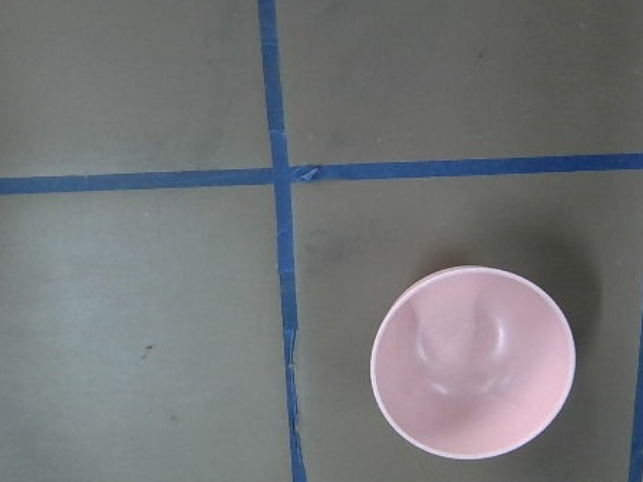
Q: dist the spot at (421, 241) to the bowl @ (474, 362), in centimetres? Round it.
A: approximately 9 centimetres
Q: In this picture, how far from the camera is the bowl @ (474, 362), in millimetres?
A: approximately 428 millimetres
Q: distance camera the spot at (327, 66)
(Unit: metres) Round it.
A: approximately 0.40 metres
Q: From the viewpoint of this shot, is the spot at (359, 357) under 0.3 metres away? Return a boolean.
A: false
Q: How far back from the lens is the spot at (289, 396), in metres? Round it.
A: approximately 0.45 metres
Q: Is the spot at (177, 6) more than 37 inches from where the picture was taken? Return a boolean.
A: false
